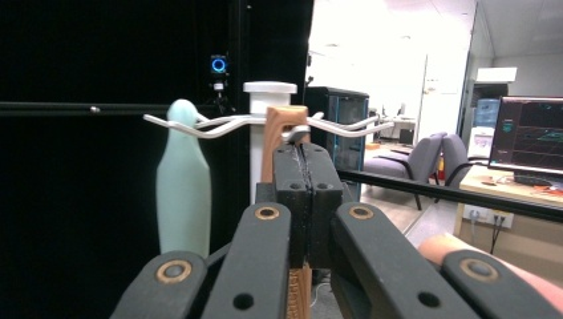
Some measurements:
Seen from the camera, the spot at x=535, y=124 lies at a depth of 1.33 m.
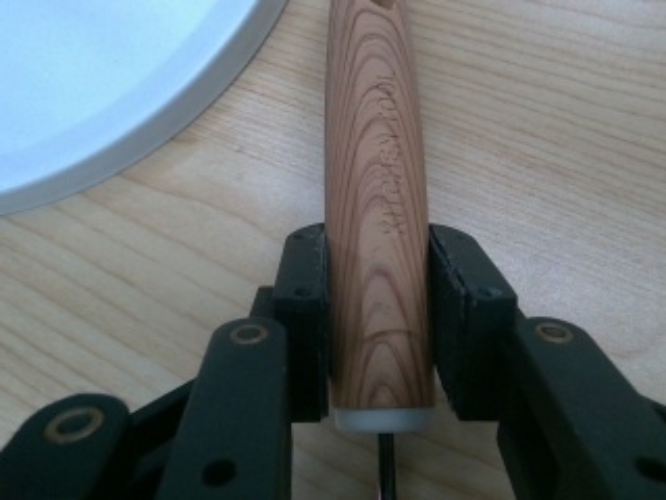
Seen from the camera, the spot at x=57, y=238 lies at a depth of 0.13 m.
